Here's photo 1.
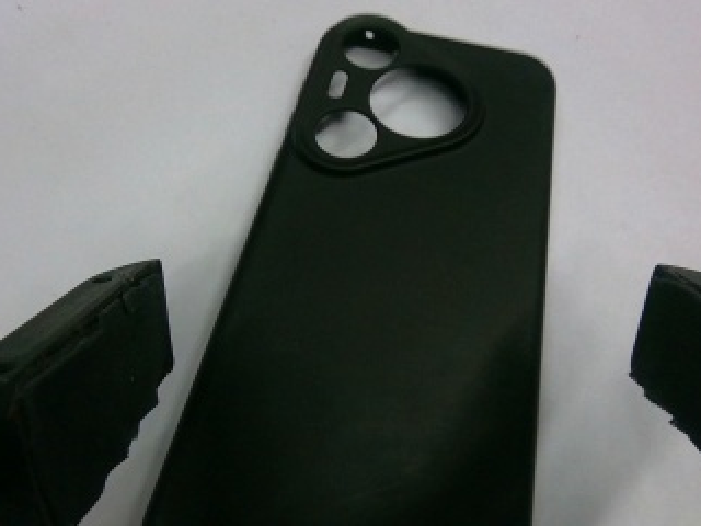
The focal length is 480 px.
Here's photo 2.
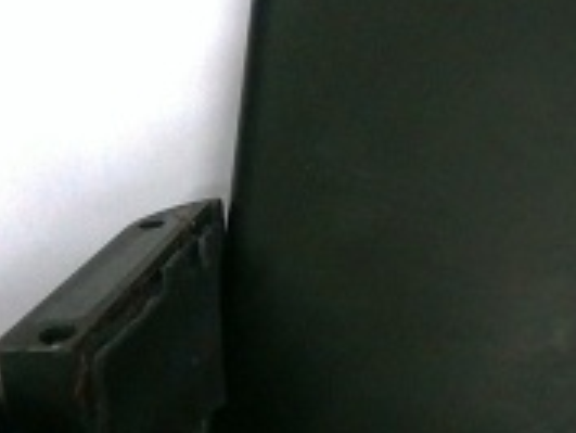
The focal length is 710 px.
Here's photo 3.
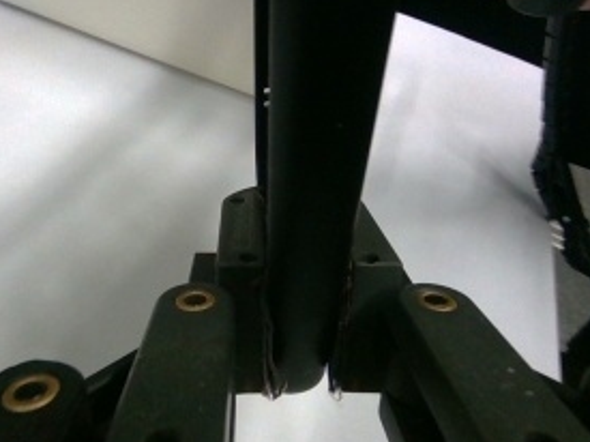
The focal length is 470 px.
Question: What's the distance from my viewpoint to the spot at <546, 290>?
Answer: 259mm

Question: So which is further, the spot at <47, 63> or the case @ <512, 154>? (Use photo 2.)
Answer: The spot at <47, 63>

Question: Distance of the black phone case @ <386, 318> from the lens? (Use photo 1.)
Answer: 112mm

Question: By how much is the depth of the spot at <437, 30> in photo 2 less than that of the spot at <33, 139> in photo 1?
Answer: 52mm

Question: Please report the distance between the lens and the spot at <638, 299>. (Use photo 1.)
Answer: 127mm

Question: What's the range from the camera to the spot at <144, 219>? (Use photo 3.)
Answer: 218mm

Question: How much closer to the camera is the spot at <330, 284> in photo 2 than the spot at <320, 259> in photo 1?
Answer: 30mm

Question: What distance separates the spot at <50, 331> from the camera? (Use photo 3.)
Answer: 171mm

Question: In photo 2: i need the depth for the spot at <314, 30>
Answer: 95mm

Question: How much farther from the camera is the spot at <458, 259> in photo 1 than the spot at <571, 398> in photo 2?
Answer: 42mm

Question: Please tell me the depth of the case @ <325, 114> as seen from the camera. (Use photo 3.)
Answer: 56mm

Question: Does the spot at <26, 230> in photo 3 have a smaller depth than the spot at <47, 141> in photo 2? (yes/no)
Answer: No

